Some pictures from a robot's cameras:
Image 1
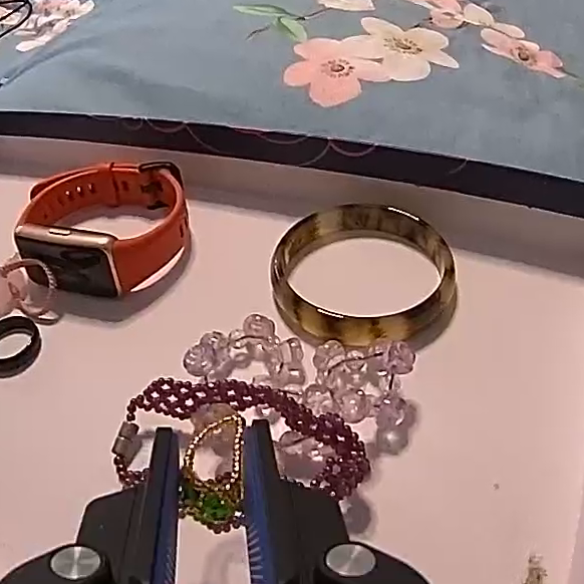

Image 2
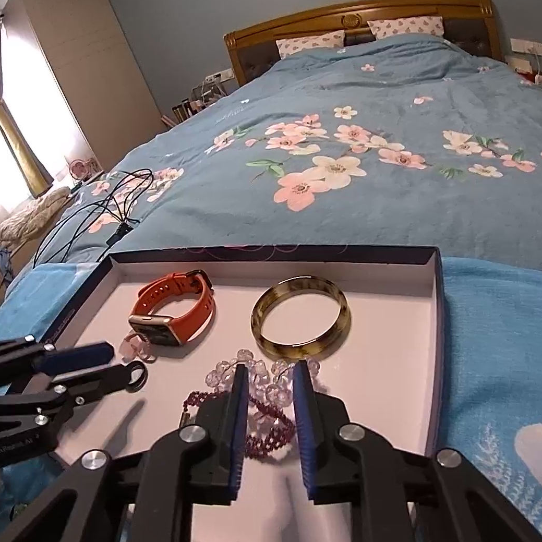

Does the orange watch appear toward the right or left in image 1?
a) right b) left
b) left

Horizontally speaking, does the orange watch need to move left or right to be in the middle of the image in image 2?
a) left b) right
b) right

